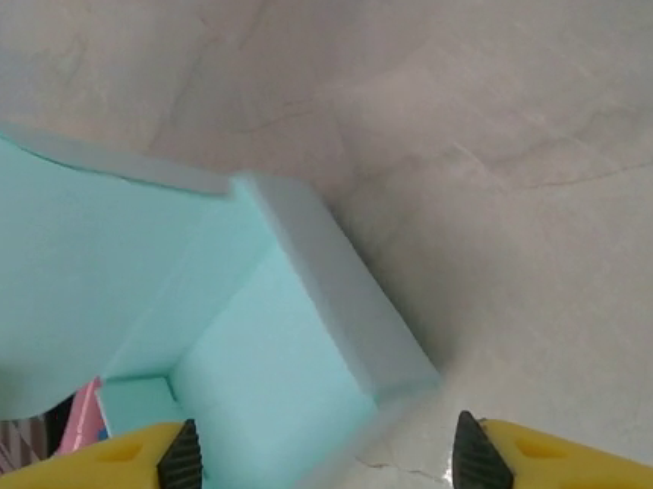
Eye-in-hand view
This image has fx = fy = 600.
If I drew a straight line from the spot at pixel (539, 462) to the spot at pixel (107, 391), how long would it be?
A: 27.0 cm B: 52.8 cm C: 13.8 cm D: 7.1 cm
A
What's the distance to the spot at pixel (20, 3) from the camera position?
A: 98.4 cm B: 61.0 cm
B
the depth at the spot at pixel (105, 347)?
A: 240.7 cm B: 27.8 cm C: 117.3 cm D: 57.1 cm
B
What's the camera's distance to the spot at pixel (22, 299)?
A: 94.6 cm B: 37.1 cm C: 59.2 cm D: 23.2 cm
D
